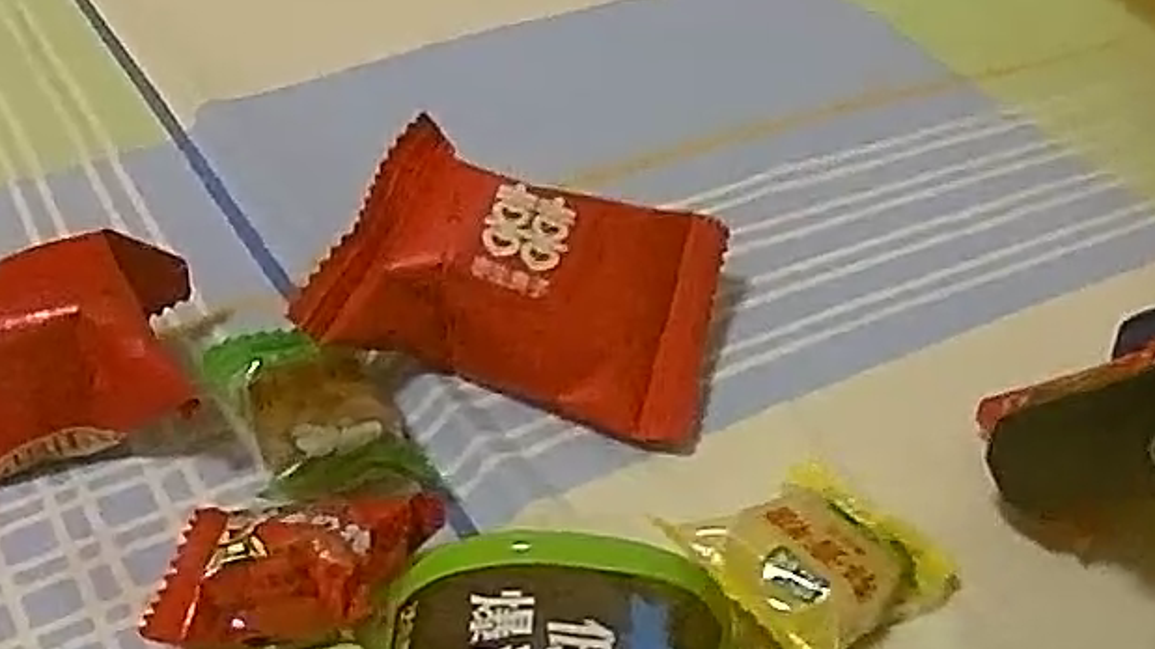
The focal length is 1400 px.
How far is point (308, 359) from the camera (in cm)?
22.8
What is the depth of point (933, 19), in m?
0.343
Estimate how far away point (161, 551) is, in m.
0.216
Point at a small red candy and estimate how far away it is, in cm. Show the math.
Location: (575, 306)
Edge pixels: (356, 223), (709, 337)
Apparent size = √((709 - 356)² + (337 - 223)²) = 371 px
Real size ≈ 6.3 cm
Depth = focal length · real size / apparent size = 1400 · 6.3 / 371 = 23.8 cm
